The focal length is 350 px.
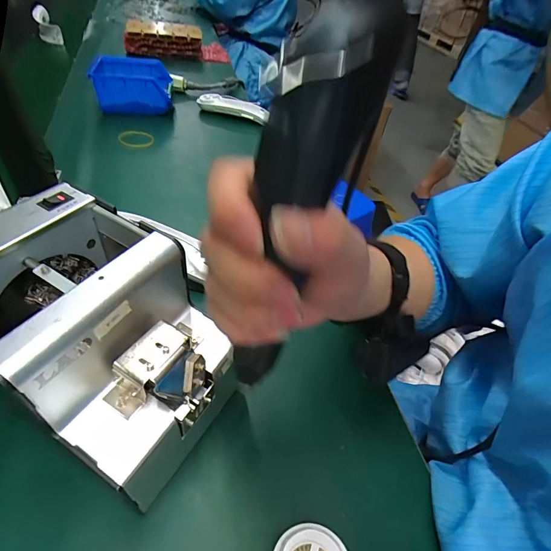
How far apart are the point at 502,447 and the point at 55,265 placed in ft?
1.152

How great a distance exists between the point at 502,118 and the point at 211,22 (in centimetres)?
120.6

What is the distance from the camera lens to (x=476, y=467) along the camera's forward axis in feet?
0.879

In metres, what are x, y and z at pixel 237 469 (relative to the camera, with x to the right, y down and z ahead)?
(-0.031, 0.162, 0.294)

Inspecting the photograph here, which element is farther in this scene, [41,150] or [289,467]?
[41,150]

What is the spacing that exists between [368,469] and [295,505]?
0.067 metres

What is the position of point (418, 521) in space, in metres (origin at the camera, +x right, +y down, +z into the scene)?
(0.111, 0.191, 0.273)

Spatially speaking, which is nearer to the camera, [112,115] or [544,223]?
[544,223]

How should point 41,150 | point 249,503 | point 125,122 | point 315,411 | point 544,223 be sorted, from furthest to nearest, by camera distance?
point 125,122 > point 41,150 > point 315,411 > point 249,503 > point 544,223

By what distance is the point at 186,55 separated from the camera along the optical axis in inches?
36.70

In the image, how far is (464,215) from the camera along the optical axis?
0.291 m

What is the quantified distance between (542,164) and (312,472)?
29.1cm

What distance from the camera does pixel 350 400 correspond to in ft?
1.042

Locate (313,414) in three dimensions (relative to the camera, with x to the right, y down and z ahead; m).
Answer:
(0.034, 0.123, 0.313)

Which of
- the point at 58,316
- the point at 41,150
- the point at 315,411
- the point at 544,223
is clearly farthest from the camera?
the point at 41,150

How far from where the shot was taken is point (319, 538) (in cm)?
23.9

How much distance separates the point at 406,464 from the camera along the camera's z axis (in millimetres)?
299

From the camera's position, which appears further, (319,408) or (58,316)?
(319,408)

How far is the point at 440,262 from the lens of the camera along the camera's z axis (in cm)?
30.6

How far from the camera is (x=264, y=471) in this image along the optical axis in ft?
0.971

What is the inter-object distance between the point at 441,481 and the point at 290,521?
0.418 feet

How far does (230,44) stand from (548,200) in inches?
55.38

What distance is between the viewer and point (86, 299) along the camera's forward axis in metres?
0.203
